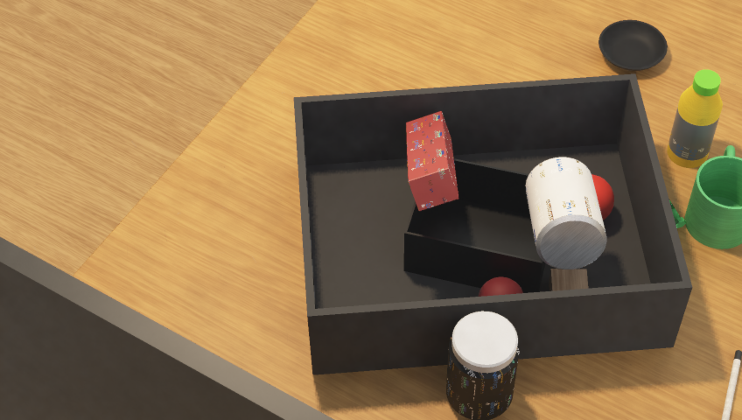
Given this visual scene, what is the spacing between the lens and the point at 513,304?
1.414 meters

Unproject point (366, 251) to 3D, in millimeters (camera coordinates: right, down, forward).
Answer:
(-6, 48, 1590)

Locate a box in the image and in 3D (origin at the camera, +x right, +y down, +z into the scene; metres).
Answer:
(430, 162), at (0.064, -0.051, 1.447)

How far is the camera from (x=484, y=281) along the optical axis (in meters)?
1.545

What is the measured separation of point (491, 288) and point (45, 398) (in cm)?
48.7

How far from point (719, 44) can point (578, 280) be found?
1.472 ft

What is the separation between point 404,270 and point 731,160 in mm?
398

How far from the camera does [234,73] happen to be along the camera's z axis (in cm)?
303.8

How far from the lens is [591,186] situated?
1468mm

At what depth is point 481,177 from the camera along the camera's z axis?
5.199ft

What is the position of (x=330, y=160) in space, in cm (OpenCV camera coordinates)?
(-5.0, -6.0, 166.4)

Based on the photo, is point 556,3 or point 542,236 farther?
point 556,3

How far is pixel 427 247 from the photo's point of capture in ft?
4.995

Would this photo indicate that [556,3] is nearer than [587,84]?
No

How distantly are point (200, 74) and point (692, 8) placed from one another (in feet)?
4.783

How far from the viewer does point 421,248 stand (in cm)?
152.7

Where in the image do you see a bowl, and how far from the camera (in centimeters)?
[633,45], 178.1 centimeters

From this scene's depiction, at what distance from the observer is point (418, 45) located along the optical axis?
1.791 metres

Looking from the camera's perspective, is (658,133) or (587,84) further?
(658,133)
